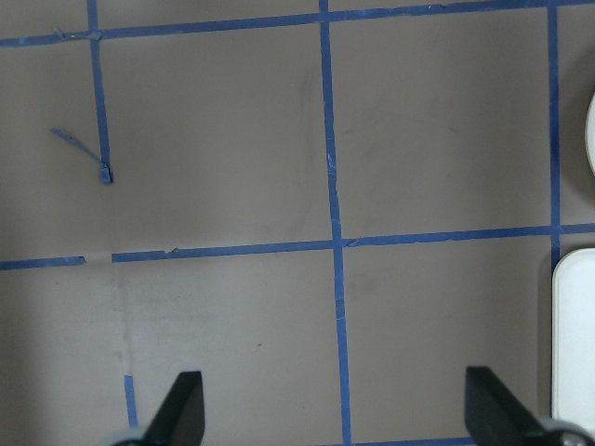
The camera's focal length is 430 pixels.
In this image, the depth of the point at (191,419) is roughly 131 mm.
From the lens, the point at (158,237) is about 475 mm away.
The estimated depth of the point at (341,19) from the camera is 449 mm.
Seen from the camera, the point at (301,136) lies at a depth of 462 mm.
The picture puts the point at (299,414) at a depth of 496 mm.
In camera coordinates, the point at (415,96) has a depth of 457 mm.
